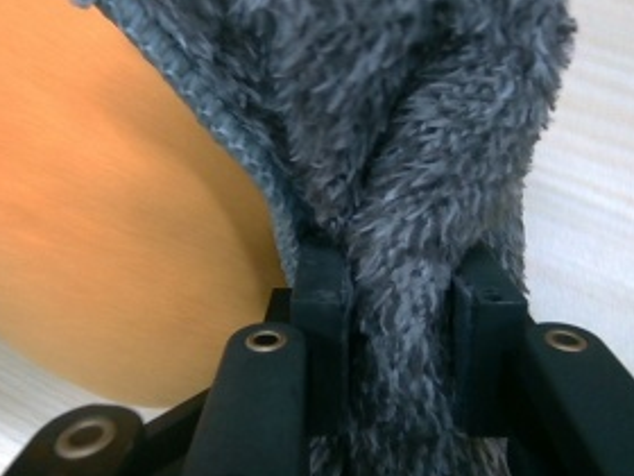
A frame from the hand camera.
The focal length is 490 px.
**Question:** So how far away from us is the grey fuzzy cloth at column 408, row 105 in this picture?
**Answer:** approximately 8.5 cm

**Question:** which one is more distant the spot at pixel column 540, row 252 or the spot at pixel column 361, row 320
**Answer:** the spot at pixel column 540, row 252

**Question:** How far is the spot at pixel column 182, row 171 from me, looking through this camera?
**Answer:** approximately 9.3 cm

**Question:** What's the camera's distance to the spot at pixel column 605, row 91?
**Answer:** approximately 19.7 cm

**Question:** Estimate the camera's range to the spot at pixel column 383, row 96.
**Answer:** approximately 8.4 cm

